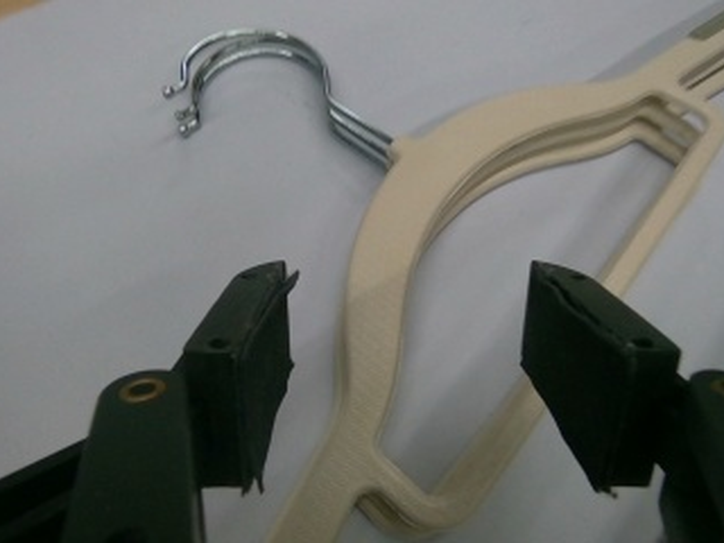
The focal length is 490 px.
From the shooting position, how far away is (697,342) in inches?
5.60

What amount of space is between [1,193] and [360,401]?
5.19 inches

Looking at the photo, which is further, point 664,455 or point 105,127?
point 105,127

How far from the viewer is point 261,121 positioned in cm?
16.9

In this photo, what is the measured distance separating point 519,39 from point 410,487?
0.543 feet

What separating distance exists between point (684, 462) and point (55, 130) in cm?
19.2

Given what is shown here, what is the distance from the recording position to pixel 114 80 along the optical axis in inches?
6.85

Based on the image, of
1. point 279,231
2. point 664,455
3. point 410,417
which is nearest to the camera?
point 664,455

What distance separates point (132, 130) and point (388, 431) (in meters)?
0.129

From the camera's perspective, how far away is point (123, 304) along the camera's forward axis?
141 millimetres

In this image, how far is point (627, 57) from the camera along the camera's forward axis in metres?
0.187

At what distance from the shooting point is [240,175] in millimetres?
160

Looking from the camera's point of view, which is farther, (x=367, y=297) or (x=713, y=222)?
(x=713, y=222)

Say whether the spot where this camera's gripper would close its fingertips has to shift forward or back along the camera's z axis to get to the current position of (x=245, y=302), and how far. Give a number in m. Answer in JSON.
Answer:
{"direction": "back", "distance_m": 0.031}

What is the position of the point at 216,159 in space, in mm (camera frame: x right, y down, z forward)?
(-48, -37, 162)

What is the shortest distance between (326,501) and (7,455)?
0.083 m

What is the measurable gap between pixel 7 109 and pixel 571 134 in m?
0.193

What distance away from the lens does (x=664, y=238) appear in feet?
0.506

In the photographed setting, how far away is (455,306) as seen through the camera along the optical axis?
0.144 meters

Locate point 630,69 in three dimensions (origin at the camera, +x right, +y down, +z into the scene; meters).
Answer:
(0.101, -0.076, 0.185)

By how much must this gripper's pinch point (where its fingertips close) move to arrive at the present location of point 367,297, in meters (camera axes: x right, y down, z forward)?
(-0.007, 0.000, 0.020)

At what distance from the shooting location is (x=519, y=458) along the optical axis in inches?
5.04

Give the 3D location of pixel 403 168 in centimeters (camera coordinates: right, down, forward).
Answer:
(1.3, -3.1, 15.0)

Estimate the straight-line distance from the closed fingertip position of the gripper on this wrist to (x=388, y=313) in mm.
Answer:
18

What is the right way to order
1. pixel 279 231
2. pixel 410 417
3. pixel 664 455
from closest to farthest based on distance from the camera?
pixel 664 455 < pixel 410 417 < pixel 279 231

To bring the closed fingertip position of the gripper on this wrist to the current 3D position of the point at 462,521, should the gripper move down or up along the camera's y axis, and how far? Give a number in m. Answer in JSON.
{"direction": "down", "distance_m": 0.054}
